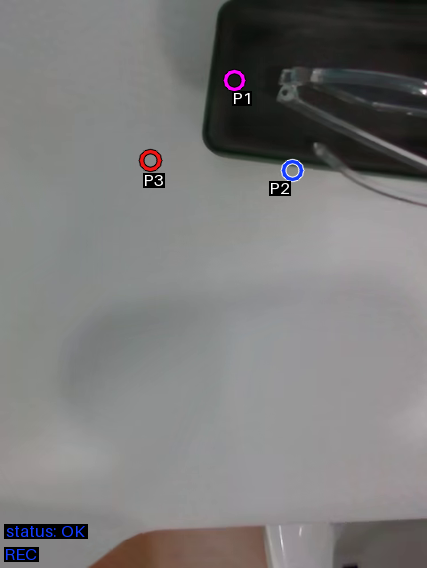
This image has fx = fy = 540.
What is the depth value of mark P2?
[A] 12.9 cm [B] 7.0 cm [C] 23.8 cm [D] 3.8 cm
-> [C] 23.8 cm
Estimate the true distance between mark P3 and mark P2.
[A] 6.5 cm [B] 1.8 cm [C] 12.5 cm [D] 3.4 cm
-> [A] 6.5 cm
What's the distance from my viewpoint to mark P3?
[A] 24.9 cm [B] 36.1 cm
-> [A] 24.9 cm
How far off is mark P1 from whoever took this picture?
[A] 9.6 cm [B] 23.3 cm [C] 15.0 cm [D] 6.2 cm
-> [B] 23.3 cm
